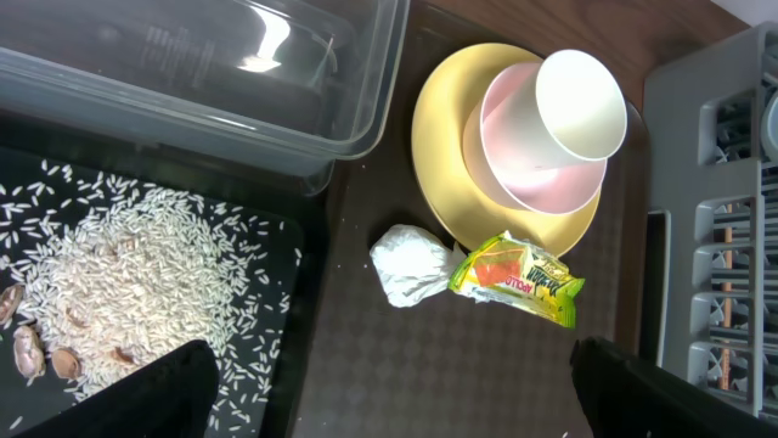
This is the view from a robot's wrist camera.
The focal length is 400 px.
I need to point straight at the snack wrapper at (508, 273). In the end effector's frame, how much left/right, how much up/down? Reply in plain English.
To line the gripper up with the snack wrapper at (508, 273) in its own frame, it should move 8.5 cm right and 9.0 cm down.
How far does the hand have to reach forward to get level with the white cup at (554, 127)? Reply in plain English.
The axial distance from the jaws to the white cup at (554, 127) is 19.2 cm.
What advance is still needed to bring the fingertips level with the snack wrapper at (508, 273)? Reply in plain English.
Along where the gripper points, the separation between its tips and the snack wrapper at (508, 273) is 17.1 cm.
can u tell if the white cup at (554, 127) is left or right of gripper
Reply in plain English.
The lateral correction needed for the white cup at (554, 127) is to the right.
